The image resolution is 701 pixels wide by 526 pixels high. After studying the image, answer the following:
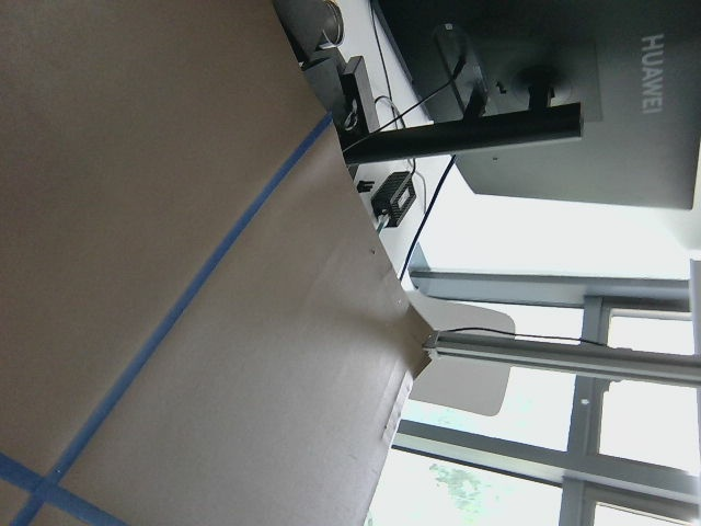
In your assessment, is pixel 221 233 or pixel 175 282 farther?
pixel 221 233

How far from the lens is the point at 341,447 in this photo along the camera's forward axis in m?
0.58

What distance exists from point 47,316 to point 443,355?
55.6 cm

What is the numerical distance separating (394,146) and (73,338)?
0.43 metres

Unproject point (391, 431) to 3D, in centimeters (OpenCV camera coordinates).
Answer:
(5.4, 23.0, 68.5)

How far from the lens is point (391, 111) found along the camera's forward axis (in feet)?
2.89

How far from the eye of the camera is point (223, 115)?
412 mm

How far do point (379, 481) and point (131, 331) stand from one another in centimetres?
43.9

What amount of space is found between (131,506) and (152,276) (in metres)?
0.16

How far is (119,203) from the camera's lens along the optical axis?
1.096ft

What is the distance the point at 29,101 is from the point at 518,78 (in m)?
0.49

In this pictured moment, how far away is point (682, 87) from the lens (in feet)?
1.68

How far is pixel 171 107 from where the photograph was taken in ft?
1.21

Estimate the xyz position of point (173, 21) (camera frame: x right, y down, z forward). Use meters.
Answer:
(-0.130, -0.174, 0.368)

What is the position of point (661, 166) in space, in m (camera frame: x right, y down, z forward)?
(0.381, -0.118, 0.624)

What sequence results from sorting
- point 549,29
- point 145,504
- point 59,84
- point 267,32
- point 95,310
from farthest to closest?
point 549,29 > point 267,32 > point 145,504 > point 95,310 > point 59,84

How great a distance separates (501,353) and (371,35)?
53.4 cm

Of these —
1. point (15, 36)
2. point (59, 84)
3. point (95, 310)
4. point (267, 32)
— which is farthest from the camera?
point (267, 32)

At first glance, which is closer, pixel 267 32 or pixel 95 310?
pixel 95 310

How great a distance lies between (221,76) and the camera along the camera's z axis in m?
0.41

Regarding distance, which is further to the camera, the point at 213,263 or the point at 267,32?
the point at 267,32

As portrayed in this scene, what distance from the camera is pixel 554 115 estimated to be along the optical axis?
1.731 feet

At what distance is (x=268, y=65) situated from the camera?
45.7 centimetres
